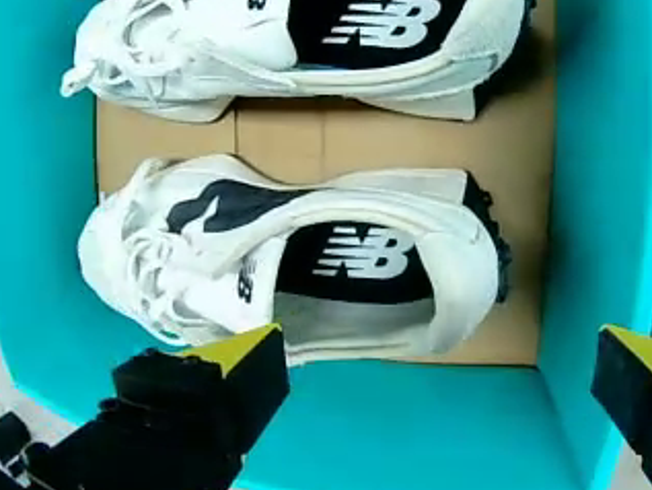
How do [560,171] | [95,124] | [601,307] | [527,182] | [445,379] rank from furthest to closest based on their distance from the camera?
[95,124], [445,379], [527,182], [560,171], [601,307]

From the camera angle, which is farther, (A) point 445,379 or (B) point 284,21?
(A) point 445,379

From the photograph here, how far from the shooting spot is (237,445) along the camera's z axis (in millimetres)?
90

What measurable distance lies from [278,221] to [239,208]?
33mm

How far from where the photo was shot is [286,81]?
0.172 m

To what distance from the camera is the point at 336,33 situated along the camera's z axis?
0.207 metres

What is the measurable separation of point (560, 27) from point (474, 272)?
15.9cm

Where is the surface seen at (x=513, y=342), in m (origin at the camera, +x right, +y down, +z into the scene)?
(0.122, 0.070, 0.270)

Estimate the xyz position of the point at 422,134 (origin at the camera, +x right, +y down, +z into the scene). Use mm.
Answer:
(58, -66, 251)

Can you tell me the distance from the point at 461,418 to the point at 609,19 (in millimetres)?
221

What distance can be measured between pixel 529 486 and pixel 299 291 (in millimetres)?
160

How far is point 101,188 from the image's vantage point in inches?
13.29

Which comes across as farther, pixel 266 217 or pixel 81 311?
pixel 81 311

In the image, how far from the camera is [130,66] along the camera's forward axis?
0.190 meters

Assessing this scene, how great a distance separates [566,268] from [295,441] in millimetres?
176

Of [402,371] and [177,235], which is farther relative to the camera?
[402,371]

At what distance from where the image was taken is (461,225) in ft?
0.584

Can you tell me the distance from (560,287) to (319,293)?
0.448ft

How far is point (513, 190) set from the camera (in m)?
0.245

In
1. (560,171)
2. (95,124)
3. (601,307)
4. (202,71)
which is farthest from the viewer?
(95,124)

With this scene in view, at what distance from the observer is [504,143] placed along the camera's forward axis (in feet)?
0.783

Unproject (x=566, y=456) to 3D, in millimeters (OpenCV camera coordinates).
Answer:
(111, 114, 179)

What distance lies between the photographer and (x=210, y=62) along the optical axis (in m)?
0.179
